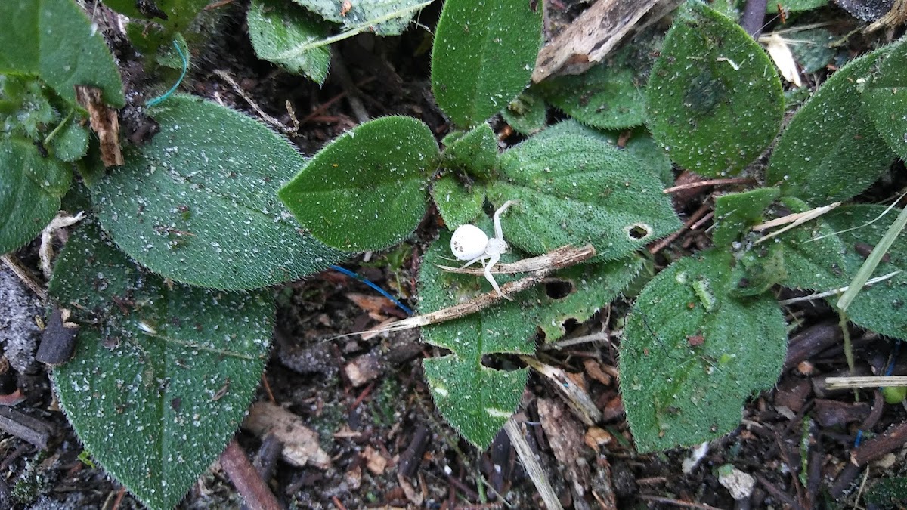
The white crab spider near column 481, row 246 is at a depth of 12.5cm.
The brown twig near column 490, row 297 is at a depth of 12.9cm.
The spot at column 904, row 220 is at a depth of 12.6cm.
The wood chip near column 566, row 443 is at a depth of 13.8cm.
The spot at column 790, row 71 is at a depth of 13.8cm.
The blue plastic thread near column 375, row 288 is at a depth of 14.4cm.
